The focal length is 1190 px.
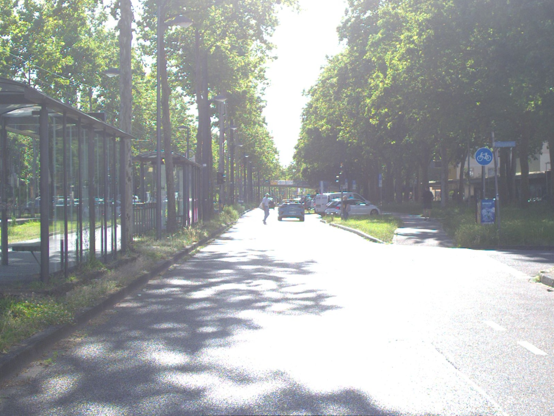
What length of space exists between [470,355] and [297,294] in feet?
22.7

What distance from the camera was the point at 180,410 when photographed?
27.7 feet

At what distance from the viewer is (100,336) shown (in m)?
12.8

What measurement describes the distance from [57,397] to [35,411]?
0.62m

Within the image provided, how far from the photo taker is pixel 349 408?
28.5 ft

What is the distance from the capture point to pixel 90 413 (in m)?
8.42

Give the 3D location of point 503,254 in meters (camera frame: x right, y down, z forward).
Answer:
(5.72, 1.17, 29.89)

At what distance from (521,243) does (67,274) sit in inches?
777

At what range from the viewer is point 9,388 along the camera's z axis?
9.36m

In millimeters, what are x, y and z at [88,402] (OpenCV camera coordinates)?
(-1417, 1448, 8924)

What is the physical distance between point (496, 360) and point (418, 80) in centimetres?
4122

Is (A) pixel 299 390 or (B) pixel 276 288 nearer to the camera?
(A) pixel 299 390

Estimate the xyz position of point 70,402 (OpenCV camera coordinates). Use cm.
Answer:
(-154, 144, 885)

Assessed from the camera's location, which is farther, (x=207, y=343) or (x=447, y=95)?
(x=447, y=95)

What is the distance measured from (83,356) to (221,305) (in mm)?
5221

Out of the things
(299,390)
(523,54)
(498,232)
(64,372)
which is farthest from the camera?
(523,54)

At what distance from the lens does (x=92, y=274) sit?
1795 centimetres

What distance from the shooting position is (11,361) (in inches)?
394

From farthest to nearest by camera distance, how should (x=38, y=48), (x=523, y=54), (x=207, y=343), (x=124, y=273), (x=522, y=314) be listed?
(x=38, y=48) > (x=523, y=54) > (x=124, y=273) > (x=522, y=314) > (x=207, y=343)

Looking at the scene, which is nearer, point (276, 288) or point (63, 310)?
point (63, 310)

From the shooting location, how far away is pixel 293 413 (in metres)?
8.44

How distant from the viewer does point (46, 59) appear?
7384cm

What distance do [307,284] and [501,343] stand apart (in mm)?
7915
